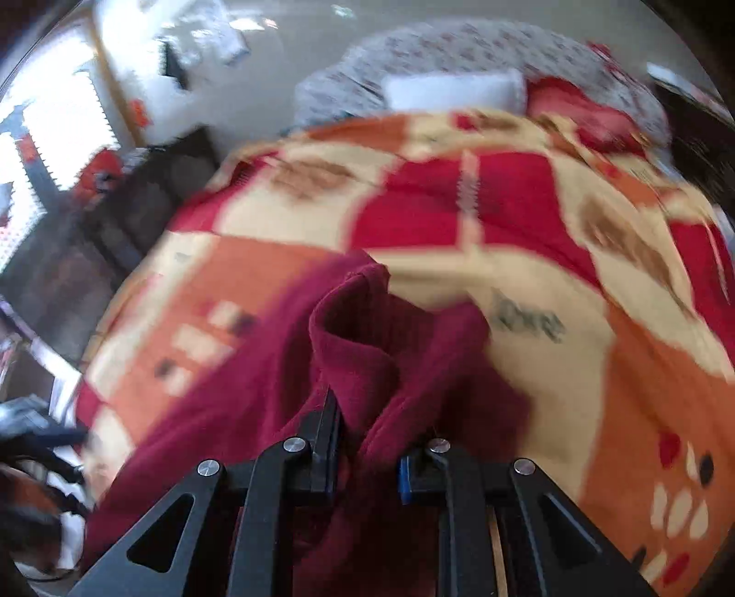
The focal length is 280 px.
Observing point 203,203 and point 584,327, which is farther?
point 203,203

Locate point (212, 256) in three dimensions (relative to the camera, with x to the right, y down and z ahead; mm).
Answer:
(-233, -94, 390)

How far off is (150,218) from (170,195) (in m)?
0.205

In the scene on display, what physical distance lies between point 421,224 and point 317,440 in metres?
0.236

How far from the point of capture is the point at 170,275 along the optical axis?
396mm

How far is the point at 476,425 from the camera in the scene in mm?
159

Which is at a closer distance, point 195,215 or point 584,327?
point 584,327

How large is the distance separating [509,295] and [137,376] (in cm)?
45.0

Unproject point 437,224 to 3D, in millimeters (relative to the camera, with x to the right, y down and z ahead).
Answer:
(72, -89, 255)

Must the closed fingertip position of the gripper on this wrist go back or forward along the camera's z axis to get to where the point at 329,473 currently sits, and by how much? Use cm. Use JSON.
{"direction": "back", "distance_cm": 6.1}

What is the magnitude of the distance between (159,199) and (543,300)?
192.0 centimetres

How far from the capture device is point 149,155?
113.5 centimetres

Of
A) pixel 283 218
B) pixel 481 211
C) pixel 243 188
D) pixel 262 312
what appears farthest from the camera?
pixel 243 188

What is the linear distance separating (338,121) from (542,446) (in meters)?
1.023

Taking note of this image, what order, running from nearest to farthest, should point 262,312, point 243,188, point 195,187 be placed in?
point 262,312, point 243,188, point 195,187

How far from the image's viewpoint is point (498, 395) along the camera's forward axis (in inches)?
6.65

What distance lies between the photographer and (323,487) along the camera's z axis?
0.207 feet

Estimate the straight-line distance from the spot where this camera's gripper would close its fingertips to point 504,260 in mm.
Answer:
161

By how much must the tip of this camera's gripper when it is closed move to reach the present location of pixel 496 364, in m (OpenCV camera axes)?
(0.095, -0.002, 0.056)

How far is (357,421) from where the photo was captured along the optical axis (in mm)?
86

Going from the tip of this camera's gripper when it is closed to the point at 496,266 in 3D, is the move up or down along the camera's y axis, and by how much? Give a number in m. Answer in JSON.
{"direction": "up", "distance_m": 0.078}

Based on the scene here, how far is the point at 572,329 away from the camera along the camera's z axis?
0.552ft

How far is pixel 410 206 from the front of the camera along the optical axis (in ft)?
0.962

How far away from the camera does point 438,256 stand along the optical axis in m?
0.238

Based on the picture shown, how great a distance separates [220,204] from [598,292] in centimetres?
58.1

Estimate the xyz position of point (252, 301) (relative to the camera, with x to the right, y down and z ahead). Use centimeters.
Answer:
(-13.0, -1.8, 31.9)

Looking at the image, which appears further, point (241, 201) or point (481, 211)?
point (241, 201)
